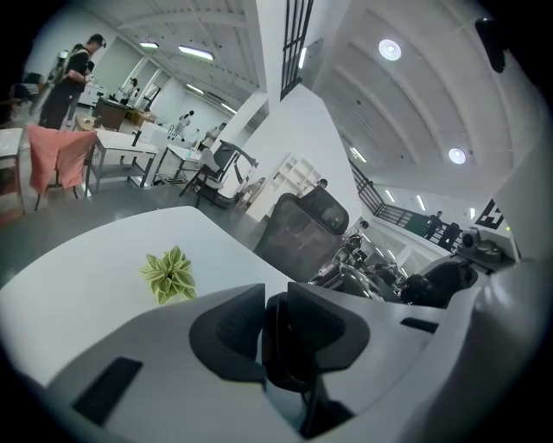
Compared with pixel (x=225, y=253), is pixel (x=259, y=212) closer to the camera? nope
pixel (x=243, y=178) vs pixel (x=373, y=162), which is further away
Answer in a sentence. Pixel (x=373, y=162) is farther.
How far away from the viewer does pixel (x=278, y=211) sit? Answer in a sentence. It's about 2.4 feet away.
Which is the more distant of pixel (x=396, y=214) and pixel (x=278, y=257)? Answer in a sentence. My answer is pixel (x=396, y=214).
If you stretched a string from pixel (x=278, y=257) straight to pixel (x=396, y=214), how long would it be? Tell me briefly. Estimated: 19.5 feet.
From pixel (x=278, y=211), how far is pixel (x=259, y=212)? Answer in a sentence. They're about 8.2 feet apart.
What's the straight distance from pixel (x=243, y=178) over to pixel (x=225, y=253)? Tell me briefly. About 7.3 feet apart.
